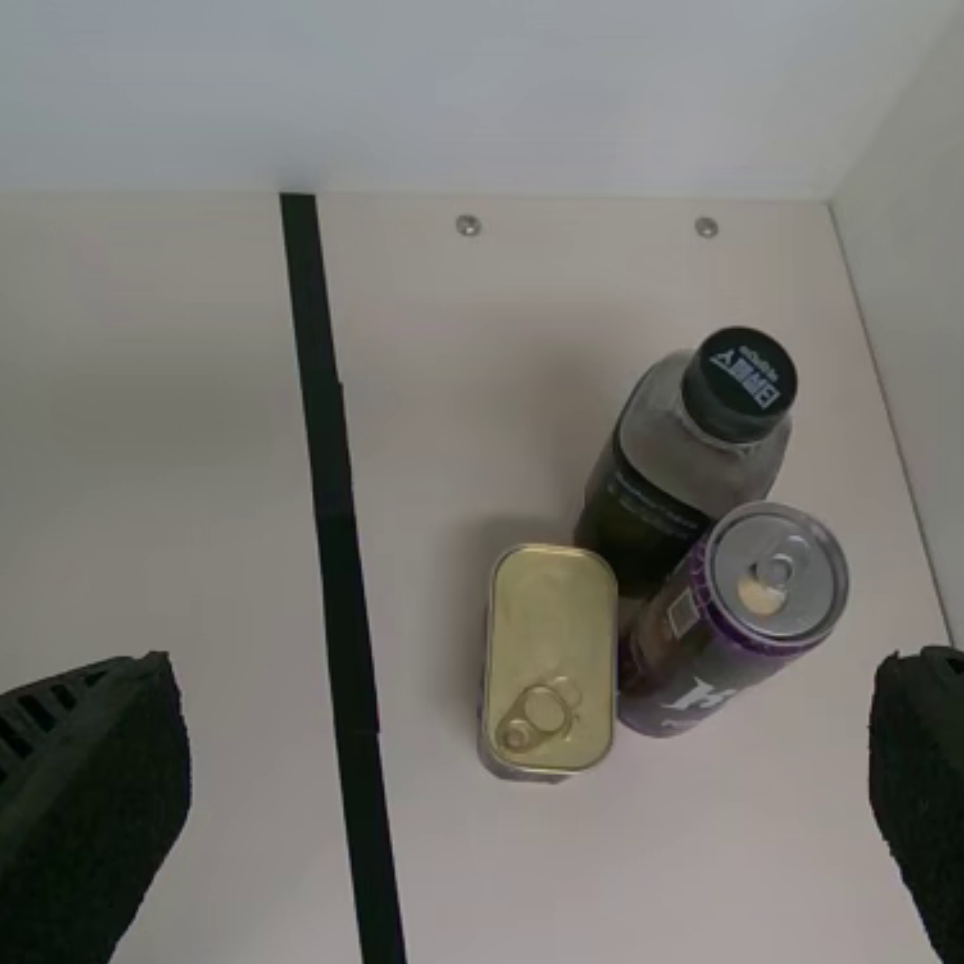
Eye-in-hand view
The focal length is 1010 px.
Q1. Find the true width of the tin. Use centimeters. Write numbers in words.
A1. Six centimetres

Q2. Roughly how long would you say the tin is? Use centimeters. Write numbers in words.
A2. Ten centimetres

